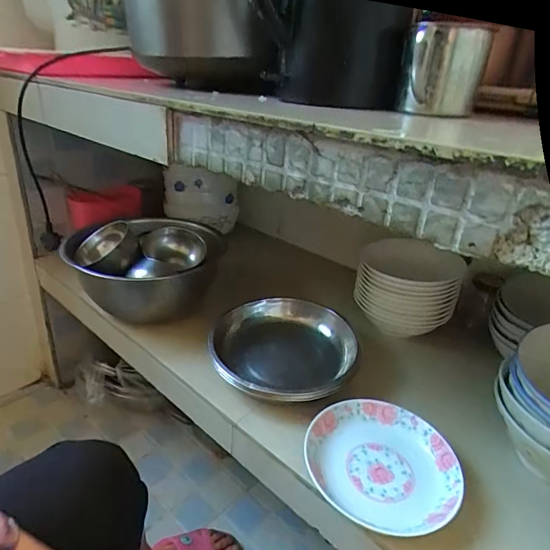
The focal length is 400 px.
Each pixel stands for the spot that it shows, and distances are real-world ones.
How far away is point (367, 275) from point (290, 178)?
1.169 ft

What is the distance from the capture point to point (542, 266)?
0.264 metres

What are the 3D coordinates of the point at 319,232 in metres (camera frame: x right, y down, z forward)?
(0.145, -0.139, 1.306)

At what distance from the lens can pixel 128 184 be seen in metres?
1.062

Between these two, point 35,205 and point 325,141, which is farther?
point 35,205

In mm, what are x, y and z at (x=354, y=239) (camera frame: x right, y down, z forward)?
(264, -118, 1329)

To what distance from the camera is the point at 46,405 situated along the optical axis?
1029 mm

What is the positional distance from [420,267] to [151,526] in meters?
0.784

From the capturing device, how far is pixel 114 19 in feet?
2.275

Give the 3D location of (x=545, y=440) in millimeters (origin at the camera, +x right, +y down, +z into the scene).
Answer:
(287, 175, 427)

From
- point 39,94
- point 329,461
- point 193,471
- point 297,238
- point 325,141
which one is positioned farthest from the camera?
point 297,238

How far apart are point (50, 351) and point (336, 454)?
2.829ft

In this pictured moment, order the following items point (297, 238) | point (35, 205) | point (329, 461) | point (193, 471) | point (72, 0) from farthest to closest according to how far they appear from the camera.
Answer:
point (297, 238)
point (193, 471)
point (35, 205)
point (72, 0)
point (329, 461)

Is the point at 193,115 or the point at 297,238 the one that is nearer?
the point at 193,115

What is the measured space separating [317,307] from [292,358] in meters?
0.098

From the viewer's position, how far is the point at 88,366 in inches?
36.96

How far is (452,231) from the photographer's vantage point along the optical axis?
0.943 feet

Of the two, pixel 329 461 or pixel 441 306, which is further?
pixel 441 306

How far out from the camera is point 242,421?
21.42 inches

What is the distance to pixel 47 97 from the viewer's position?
2.076ft

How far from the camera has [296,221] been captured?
1226 millimetres

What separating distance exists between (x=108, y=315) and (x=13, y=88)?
44.5cm

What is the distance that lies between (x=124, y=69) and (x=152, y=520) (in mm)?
881
